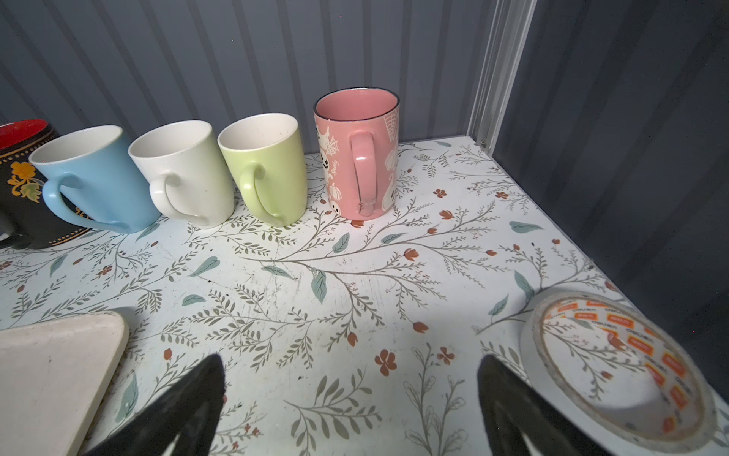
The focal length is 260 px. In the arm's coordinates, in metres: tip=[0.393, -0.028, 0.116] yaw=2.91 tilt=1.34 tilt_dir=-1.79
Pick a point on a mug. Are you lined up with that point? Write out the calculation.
Mug: pixel (249, 155)
Where the gripper would land if it went straight down: (363, 444)
Offset right in the picture ~ -0.097 m
Offset up in the picture ~ 0.175 m
Picture right, in the arm's axes = (cos(yaw), sin(yaw)) = (cos(2.91), sin(2.91)) = (-0.973, 0.230)
Picture up, in the arm's axes = (-sin(yaw), cos(yaw)) = (-0.230, -0.973)
Move = offset right * picture right + offset up * picture up = -0.097 * (-0.973, 0.230) + 0.175 * (-0.230, -0.973) = (0.054, -0.193) m
Target = tip + move = (0.393, -0.028) + (0.054, -0.193) = (0.447, -0.221) m
Distance to move = sqrt(0.054**2 + (-0.193)**2) = 0.200 m
Lined up (within 0.02 m)? 0.200 >= 0.02, so no
